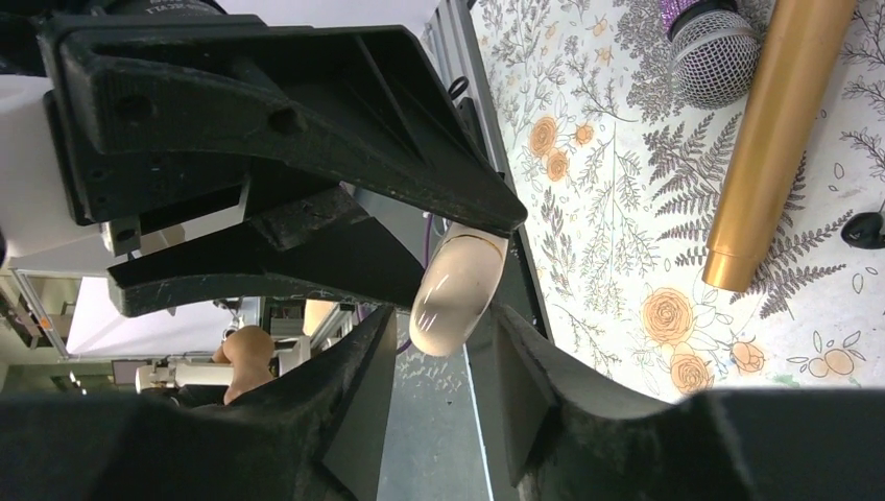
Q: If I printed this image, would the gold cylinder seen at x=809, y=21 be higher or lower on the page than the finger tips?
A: Higher
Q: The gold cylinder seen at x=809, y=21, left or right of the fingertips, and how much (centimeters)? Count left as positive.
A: -18.5
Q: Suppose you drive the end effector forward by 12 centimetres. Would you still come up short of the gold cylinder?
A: Yes
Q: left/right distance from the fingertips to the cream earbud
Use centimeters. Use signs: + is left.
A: -0.6
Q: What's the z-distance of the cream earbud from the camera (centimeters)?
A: 14.0
